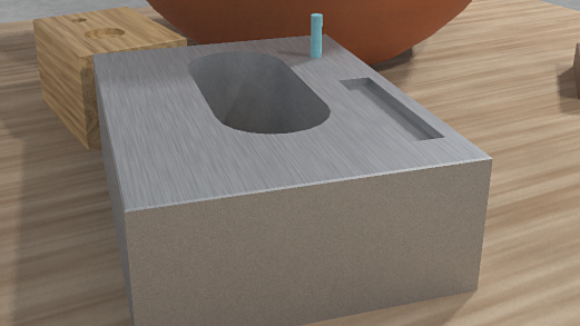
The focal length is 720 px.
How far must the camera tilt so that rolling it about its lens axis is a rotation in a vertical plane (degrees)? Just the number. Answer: 26
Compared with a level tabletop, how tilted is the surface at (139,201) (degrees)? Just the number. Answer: 1
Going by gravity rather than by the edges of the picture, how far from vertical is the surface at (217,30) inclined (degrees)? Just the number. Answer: 41
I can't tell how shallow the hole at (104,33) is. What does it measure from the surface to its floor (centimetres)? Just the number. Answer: 0.3
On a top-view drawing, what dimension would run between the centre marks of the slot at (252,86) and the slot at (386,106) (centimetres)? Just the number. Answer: 4.9
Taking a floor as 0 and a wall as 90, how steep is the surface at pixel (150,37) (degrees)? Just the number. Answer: 1
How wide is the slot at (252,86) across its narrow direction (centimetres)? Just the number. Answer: 3.8
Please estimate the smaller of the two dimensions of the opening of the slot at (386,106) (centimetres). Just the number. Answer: 1.2
